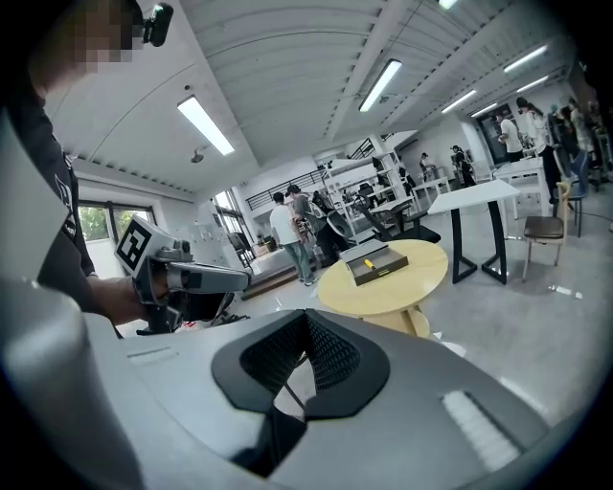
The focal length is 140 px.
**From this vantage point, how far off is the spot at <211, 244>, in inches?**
Roughly 104.3 in from the viewpoint.

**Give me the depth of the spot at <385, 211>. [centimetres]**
I'd say 254.7 cm.

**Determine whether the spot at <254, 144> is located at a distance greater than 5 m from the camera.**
no

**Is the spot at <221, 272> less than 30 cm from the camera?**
yes

